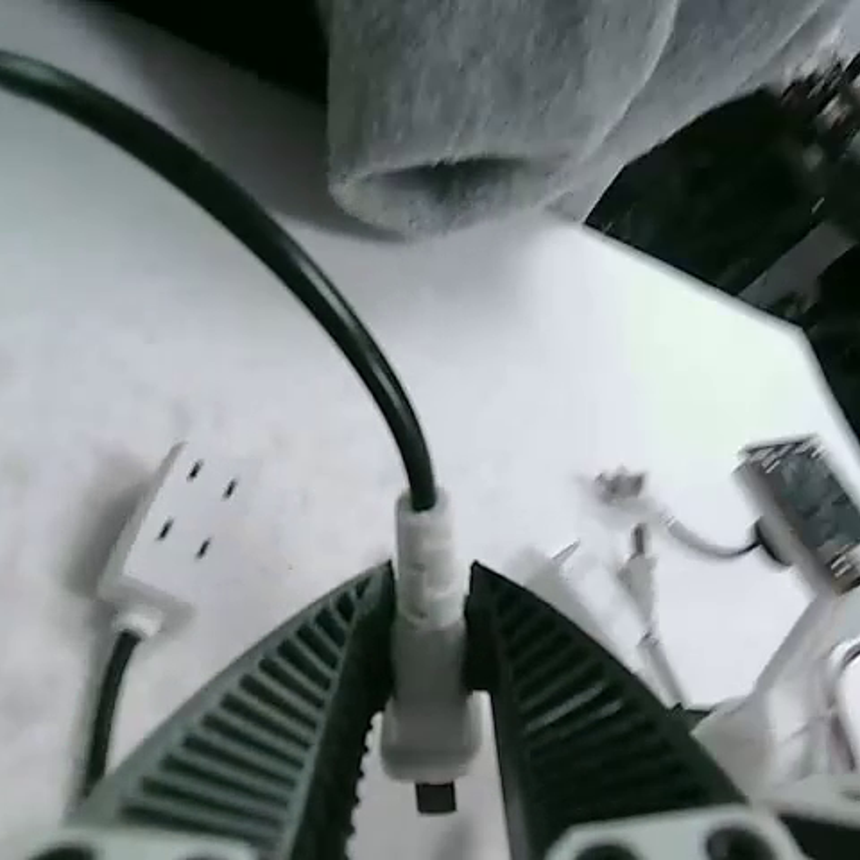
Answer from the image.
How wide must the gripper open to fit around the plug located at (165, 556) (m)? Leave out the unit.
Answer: 0.031
